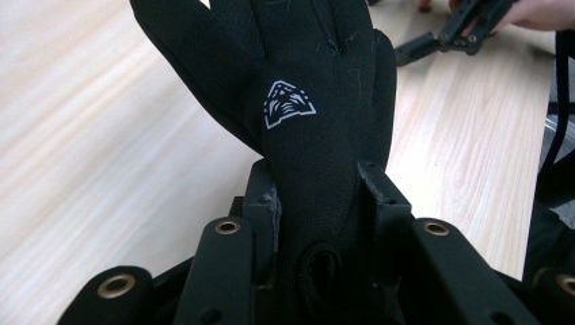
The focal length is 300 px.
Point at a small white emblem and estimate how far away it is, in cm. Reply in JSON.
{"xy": [289, 103], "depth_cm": 9.5}
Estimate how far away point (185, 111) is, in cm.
23.1
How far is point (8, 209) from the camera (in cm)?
18.3
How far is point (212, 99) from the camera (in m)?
0.115
